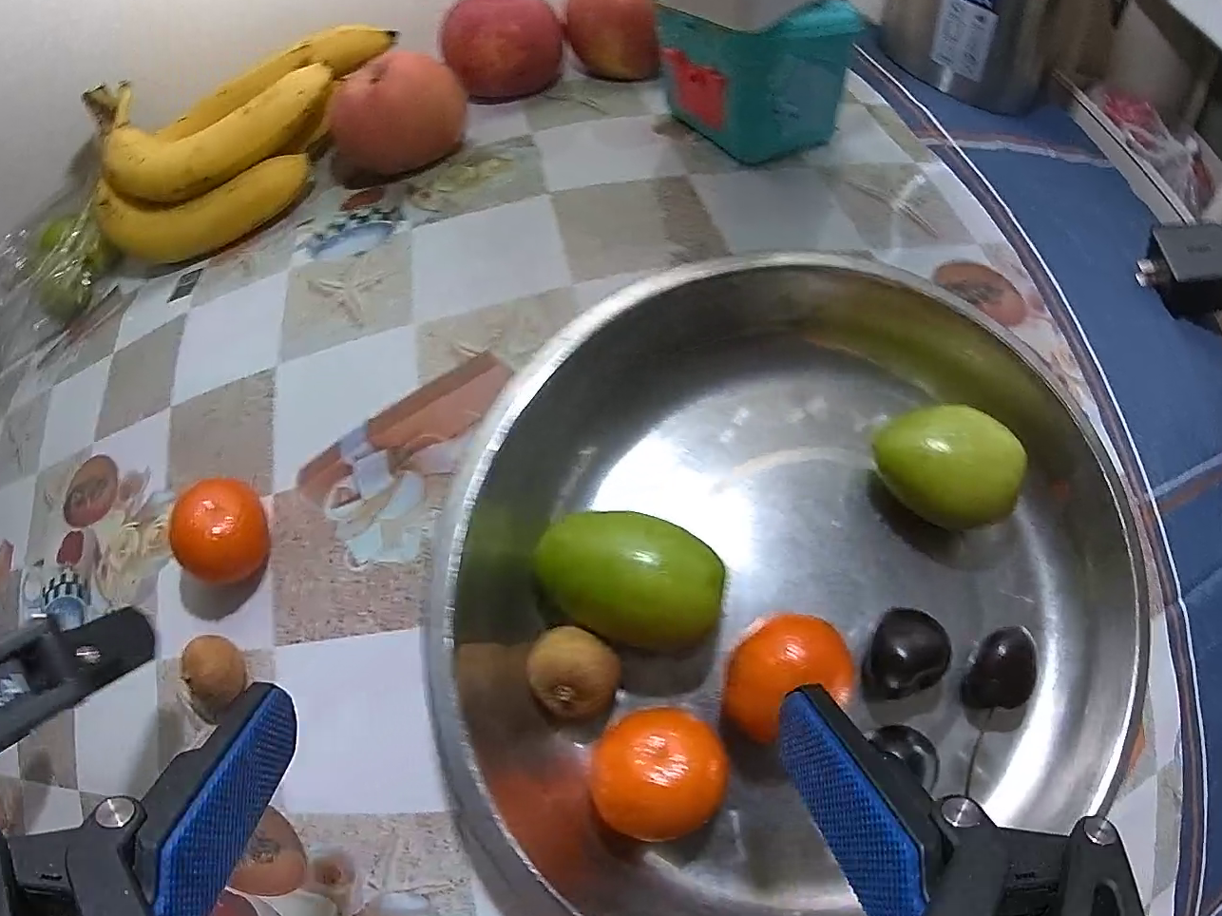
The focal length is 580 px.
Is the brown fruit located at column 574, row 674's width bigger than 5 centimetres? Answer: nope
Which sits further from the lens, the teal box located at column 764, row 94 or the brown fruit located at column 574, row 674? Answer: the teal box
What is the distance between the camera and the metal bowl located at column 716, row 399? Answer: about 0.193 metres
